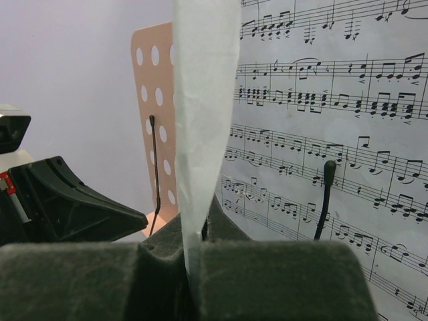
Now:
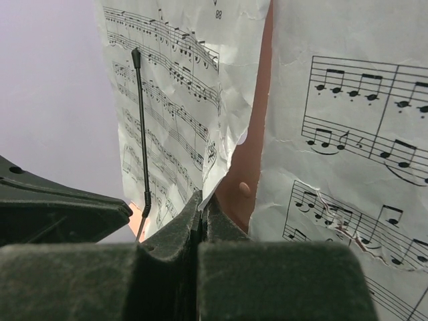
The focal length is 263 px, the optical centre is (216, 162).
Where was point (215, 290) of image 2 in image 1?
on the gripper
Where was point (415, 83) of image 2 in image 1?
[248, 131]
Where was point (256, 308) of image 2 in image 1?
on the gripper
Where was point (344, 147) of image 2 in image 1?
[235, 156]
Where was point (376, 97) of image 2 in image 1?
[240, 136]
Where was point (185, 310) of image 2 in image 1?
on the gripper
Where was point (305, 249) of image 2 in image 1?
on the gripper
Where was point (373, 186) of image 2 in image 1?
[246, 171]
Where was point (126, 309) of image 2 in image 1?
on the gripper
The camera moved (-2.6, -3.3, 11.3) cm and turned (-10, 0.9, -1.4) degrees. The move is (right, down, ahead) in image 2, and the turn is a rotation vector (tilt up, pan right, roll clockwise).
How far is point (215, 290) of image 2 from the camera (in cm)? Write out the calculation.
Match in image 1: it moves with the camera, so can't triangulate
Depth by eye ≈ 2.9 cm
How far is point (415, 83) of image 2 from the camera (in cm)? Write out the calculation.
Match in image 1: (248, 131)
Lens distortion: small
Corrected for the turn = (248, 131) rotated by (10, -0.9, 1.4) degrees = (246, 84)
Parallax in x = 246 - 415 = -169 px
Pixels from centre = 246 - 216 = 30 px
Depth = (focal length · move right - pixels from centre · move ahead) / parallax = (263 · (-2.6) - 30 · 11.3) / (-169) = (-683.8 - 339) / (-169) = -1022.8 / (-169) = 6.1 cm
